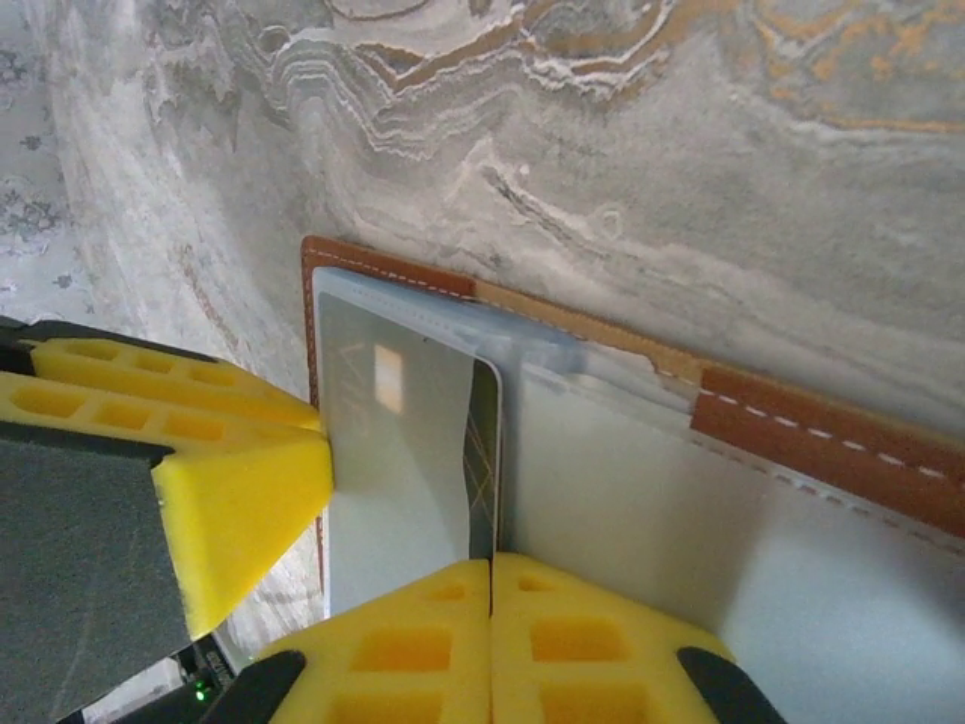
fingertips to the whitish-silver credit card at (401, 436), full move in tool frame pls
A rough figure will do.

The fingertips need to go 0.02 m to the left, 0.01 m up and 0.02 m forward.

